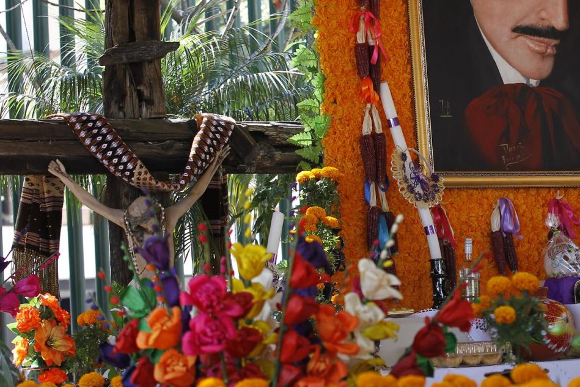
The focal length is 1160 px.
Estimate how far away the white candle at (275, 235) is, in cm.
530.5
